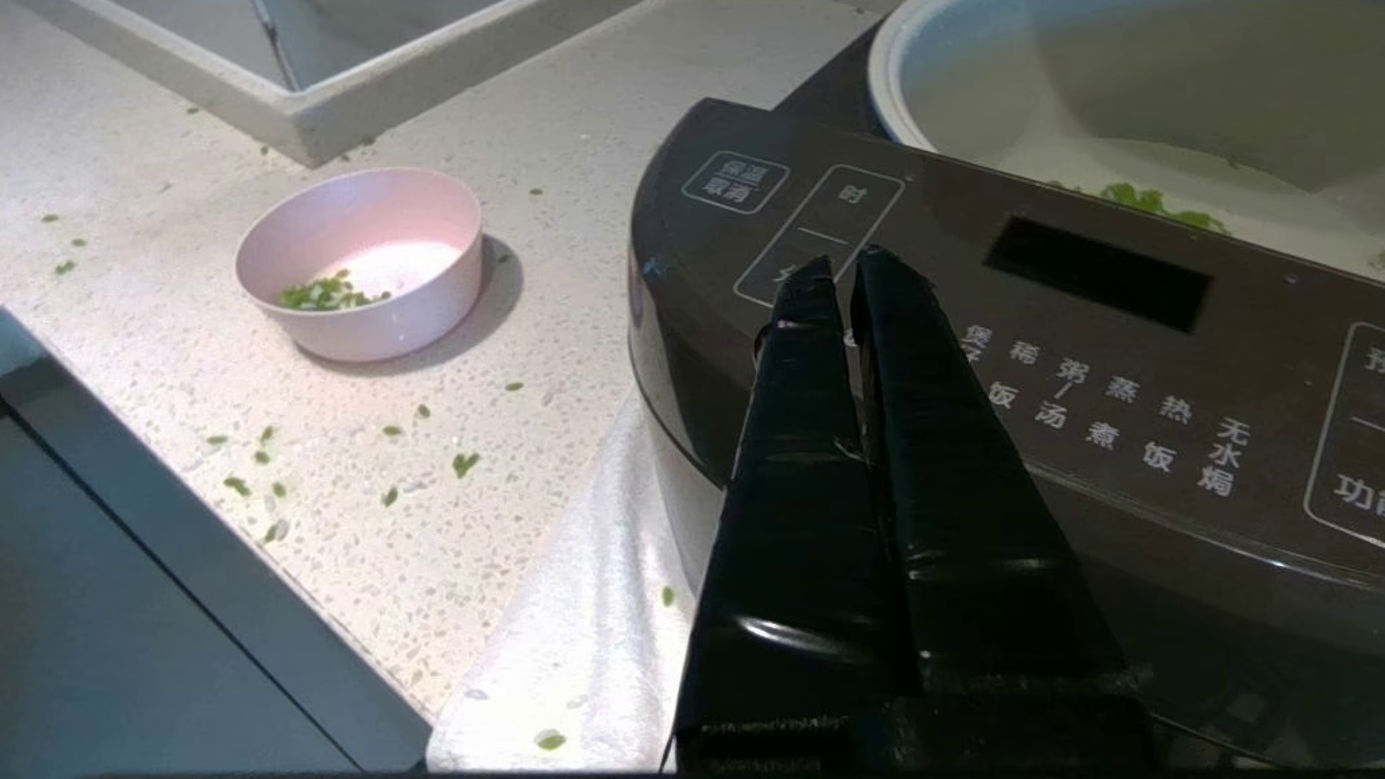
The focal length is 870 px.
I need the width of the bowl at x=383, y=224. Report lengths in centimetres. Probably around 12.0 centimetres.
